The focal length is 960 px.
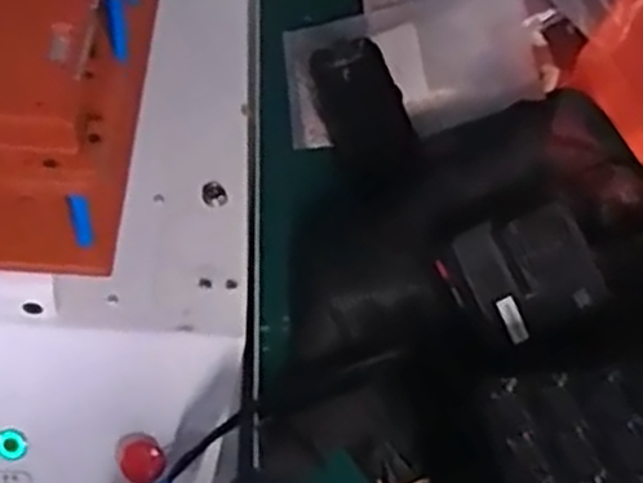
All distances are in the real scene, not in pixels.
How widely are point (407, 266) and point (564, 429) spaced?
164 millimetres

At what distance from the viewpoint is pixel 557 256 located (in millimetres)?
565

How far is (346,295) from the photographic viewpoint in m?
0.586

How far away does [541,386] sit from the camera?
0.464 m

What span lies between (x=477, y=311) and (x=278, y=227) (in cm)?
15.5

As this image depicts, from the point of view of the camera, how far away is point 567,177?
0.637 meters

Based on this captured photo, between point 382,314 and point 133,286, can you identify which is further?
point 133,286

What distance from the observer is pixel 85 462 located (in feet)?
2.046

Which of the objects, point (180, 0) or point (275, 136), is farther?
point (180, 0)

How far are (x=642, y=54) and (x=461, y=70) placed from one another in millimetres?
116

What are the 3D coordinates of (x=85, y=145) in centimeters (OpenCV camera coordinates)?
(-12.7, -5.2, 51.1)

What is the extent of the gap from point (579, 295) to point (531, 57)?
0.680 feet

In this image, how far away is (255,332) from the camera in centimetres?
60.6

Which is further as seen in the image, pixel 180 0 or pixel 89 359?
pixel 180 0

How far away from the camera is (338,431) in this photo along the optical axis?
0.529 m

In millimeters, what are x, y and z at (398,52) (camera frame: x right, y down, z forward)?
(54, -137, 714)

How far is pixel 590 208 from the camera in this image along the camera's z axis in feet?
2.156

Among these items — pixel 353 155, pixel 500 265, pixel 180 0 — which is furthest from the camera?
pixel 180 0

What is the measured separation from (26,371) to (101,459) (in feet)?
0.253

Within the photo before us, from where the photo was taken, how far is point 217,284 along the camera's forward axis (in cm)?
64.0

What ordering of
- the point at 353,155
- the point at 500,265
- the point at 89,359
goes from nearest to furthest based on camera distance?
the point at 500,265 → the point at 89,359 → the point at 353,155

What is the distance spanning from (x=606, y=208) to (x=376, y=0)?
0.767 ft

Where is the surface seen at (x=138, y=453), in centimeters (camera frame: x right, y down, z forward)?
(-11.7, 13.7, 60.8)
